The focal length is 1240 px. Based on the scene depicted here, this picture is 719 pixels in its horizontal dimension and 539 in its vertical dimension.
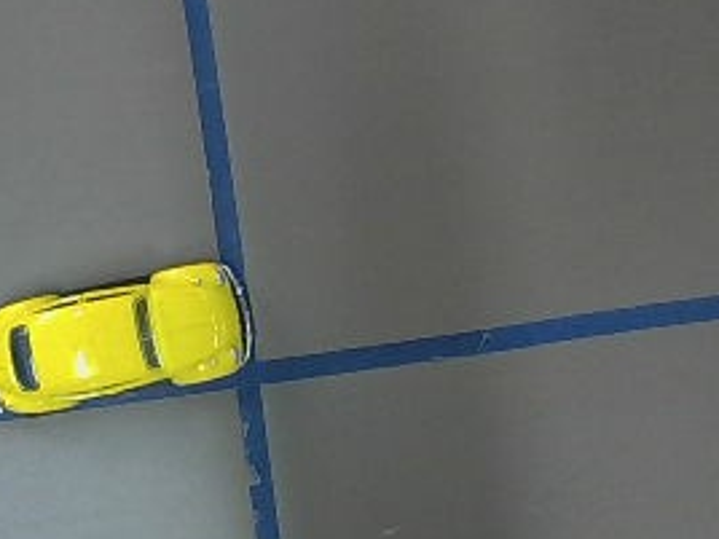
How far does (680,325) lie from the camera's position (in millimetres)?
540

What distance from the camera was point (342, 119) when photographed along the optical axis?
52.4cm

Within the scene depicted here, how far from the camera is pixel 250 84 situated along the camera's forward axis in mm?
519

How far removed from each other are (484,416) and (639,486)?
72 millimetres

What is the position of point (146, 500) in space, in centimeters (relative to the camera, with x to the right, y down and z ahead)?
(-8.9, 9.7, 51.3)

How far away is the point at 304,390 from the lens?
1.710 feet

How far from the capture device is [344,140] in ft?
1.718

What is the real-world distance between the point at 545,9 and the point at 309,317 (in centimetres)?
16.1

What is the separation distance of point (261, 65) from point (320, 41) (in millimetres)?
26

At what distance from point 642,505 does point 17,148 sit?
0.990 feet

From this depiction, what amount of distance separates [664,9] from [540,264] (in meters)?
0.117

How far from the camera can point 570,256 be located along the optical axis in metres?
0.534

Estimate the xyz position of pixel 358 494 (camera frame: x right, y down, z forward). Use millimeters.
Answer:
(-1, 95, 523)

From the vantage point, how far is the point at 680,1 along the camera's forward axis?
0.541 metres

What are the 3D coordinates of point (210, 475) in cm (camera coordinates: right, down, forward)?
(-6.2, 8.7, 51.6)

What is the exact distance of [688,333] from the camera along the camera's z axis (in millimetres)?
540

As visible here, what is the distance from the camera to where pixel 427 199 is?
1.731ft

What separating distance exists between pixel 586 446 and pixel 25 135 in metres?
0.268
